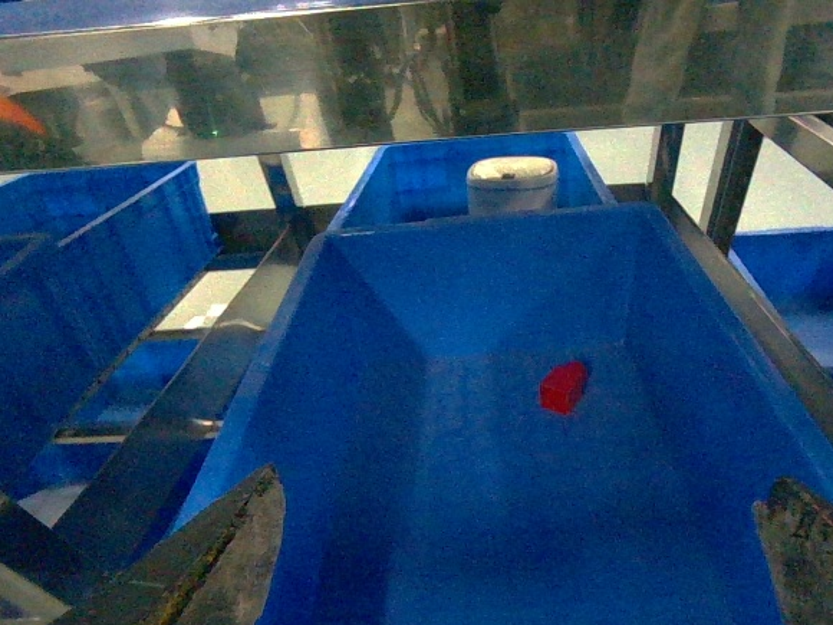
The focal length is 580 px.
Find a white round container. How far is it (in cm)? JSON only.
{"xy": [513, 186], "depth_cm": 81.1}
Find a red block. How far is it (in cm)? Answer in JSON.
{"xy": [563, 388], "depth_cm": 58.2}
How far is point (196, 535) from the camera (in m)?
0.08
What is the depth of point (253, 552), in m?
0.09
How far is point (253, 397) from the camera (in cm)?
38.5
